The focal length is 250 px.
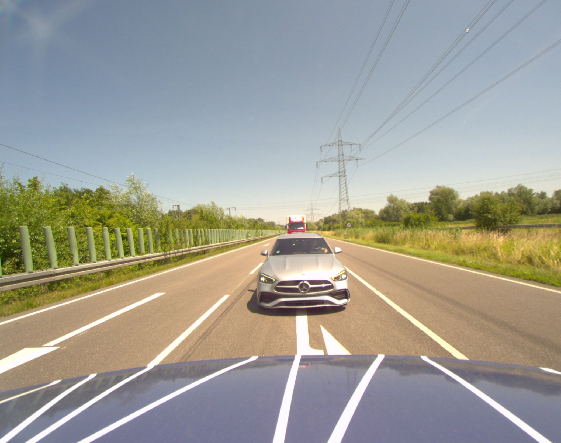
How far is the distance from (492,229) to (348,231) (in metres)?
19.7

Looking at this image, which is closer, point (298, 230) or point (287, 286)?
point (287, 286)

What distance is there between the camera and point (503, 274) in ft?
22.8

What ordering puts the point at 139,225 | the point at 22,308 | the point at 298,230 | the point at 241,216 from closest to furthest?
the point at 22,308, the point at 139,225, the point at 298,230, the point at 241,216

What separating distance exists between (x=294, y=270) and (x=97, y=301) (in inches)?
219

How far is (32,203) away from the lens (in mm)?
9102

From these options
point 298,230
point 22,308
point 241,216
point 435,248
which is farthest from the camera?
point 241,216

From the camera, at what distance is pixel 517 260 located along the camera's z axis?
8.51 meters

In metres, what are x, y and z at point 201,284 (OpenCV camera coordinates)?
(-2.56, 2.11, 8.25)

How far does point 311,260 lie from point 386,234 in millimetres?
18869

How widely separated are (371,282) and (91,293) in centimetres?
834

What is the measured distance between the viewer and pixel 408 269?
29.6ft

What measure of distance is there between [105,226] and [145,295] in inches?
340

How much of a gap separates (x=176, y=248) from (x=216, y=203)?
23.3 meters

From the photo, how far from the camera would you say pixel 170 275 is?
1058cm

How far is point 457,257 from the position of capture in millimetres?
11165

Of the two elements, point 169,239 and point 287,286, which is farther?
point 169,239

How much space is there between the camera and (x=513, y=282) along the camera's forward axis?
6306mm

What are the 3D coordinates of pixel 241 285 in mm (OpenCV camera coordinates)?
(-1188, 2013, 7702)

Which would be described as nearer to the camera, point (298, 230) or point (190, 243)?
point (190, 243)

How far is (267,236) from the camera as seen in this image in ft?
178

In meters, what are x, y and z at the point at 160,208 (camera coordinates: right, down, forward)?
(-8.57, -0.93, 18.48)

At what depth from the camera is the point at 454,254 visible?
11.8 m
